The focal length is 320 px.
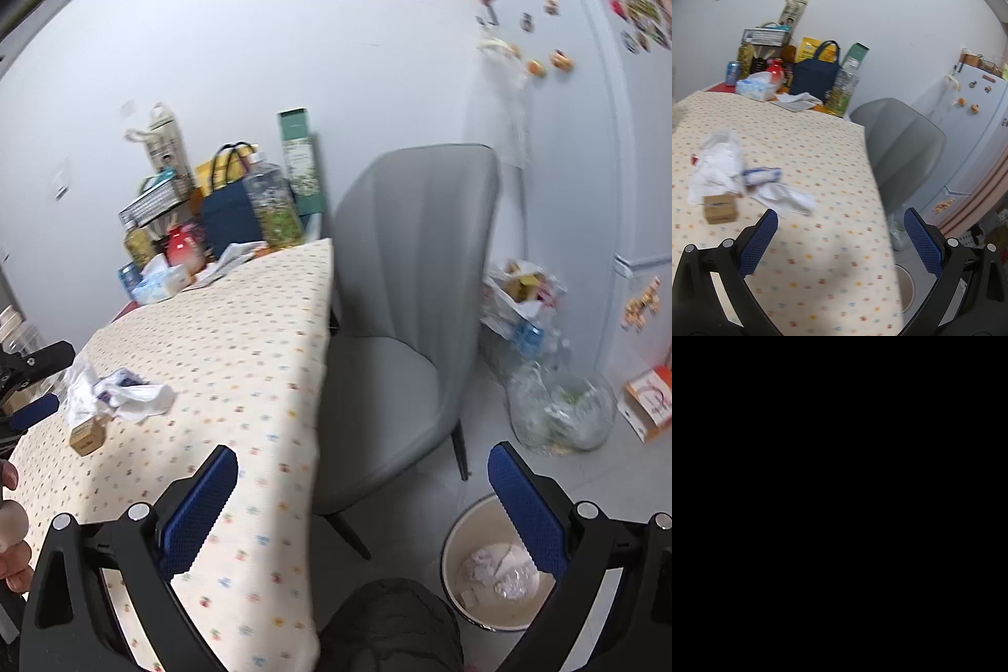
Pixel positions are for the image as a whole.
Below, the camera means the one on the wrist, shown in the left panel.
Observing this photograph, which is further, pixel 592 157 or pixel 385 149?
pixel 385 149

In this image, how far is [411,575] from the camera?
2.172ft

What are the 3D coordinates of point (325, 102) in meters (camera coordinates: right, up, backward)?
(-0.053, 0.759, -0.826)

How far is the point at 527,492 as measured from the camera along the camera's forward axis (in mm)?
72

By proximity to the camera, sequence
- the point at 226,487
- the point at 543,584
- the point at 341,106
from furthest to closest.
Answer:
the point at 341,106 → the point at 543,584 → the point at 226,487

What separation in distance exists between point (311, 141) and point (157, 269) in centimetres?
62.7

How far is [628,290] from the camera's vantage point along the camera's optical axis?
1.839ft

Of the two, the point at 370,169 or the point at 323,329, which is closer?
the point at 323,329

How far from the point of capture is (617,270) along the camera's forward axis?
1.885 ft

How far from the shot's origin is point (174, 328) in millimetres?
513

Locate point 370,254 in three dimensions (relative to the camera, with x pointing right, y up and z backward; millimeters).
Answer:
(82, 199, -744)

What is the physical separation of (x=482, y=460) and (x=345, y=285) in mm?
687

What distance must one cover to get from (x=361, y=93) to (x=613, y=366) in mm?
1186

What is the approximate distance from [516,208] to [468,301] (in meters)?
0.833

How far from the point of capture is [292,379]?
1.003ft

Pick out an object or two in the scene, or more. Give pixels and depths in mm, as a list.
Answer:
- waste bin (495, 568): 450 mm

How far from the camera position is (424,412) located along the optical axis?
58.7 cm

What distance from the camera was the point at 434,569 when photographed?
2.145 ft
